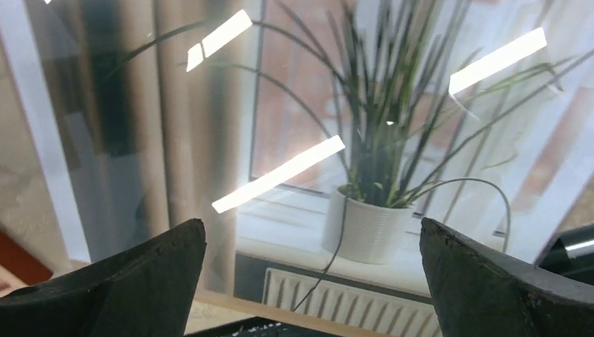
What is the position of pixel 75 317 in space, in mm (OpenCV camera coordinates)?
(-42, 28, 71)

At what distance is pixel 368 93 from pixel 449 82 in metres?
0.04

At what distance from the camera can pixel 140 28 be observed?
17.1 cm

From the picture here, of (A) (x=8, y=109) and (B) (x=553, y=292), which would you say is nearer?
(B) (x=553, y=292)

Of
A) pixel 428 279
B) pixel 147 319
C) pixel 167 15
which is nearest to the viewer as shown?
pixel 147 319

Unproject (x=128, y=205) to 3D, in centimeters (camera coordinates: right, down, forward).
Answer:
(-10.7, 2.4, 23.5)

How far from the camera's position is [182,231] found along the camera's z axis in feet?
0.42

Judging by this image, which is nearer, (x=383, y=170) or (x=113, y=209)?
(x=383, y=170)

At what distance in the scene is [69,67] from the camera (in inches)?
7.46

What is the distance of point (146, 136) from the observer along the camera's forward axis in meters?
0.20

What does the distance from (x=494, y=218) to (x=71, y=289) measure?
0.628 ft

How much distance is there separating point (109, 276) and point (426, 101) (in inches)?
5.58

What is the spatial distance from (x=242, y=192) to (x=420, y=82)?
11.5 cm

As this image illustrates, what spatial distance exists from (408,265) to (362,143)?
0.288ft

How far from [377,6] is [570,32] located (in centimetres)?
7.9

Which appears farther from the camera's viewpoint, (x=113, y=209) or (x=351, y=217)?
(x=113, y=209)

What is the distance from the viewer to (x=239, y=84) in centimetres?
17.7

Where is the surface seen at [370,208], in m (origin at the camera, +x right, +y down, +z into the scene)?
(0.041, 0.023, 0.202)

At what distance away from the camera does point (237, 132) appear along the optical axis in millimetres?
192

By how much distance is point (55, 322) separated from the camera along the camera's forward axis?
6.5 cm

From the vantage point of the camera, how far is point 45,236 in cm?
27.9

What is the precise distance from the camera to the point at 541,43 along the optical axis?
0.470 feet

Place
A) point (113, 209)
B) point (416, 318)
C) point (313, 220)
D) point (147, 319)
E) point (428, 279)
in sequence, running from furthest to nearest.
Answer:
point (416, 318) > point (113, 209) > point (313, 220) > point (428, 279) > point (147, 319)
